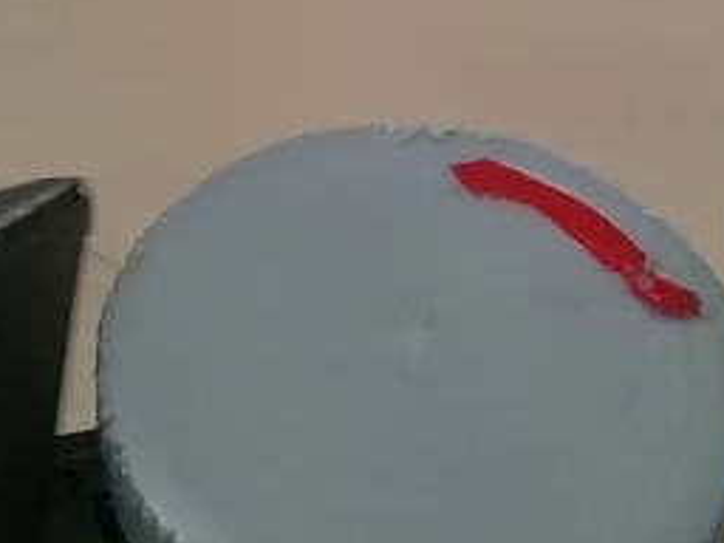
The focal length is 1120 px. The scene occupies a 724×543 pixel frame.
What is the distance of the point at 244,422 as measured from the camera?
72mm

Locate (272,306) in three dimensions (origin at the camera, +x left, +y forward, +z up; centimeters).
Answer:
(0.6, 7.9, -0.2)

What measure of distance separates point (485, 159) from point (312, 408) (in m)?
0.03

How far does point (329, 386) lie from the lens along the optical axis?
74 mm

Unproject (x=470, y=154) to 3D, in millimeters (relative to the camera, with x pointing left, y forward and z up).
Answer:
(-9, 91, 10)

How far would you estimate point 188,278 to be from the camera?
0.269ft

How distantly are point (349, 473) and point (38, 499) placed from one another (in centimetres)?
2.6

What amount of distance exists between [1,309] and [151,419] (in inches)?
0.49

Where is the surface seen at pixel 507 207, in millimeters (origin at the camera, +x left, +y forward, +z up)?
(-11, 86, 5)

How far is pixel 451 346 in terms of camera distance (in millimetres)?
76

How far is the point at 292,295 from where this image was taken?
0.08m

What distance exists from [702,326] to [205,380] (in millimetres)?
36

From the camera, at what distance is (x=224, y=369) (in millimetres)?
75

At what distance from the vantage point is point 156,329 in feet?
0.26

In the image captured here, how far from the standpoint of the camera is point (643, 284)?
82 mm

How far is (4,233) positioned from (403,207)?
0.03 m

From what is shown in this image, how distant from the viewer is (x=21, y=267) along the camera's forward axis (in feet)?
0.25
